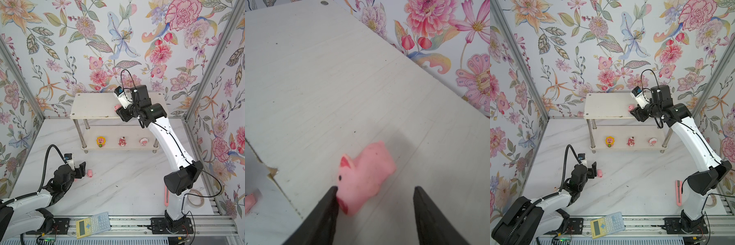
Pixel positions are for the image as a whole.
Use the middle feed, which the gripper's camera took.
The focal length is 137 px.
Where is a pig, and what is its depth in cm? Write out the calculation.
Position in the image: (364, 176)
Edge pixels: (342, 155), (378, 192)
Span in pixels = √((378 − 342)² + (192 − 155)²) = 52 px
Physical span ≈ 3.0 cm
Distance from the camera = focal length × physical span ÷ span in pixels = 137 × 3.0 ÷ 52 = 7.9 cm
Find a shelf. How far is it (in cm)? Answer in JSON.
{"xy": [312, 84], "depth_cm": 14.4}
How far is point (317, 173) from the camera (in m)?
0.10
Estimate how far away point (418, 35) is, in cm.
36.9
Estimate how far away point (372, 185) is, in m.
0.08
